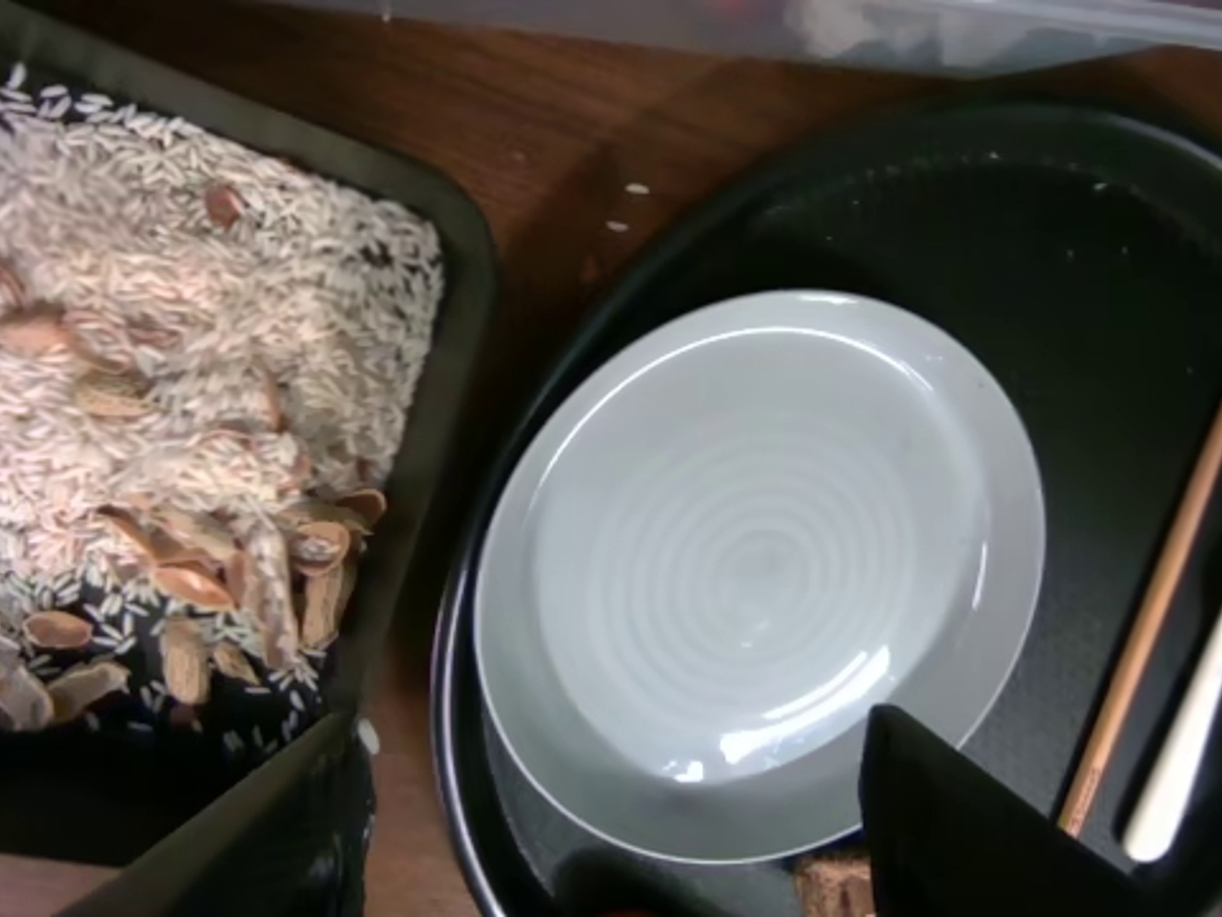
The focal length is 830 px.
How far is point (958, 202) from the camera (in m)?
0.259
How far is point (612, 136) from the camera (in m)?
0.231
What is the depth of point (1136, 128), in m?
0.254
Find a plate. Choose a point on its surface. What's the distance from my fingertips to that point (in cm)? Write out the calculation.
Where the fingertips would meet: pixel (614, 753), depth ≈ 9.5 cm
Plate: pixel (765, 551), depth ≈ 27.1 cm
Forward = object depth − fingertip depth = 27.1 − 9.5 = 17.6 cm
Right of the fingertips ≈ 4.7 cm
Down from the fingertips ≈ -0.4 cm
Distance = √(forward² + right² + down²) = √(17.6² + 4.7² + (-0.4)²) = 18.2 cm
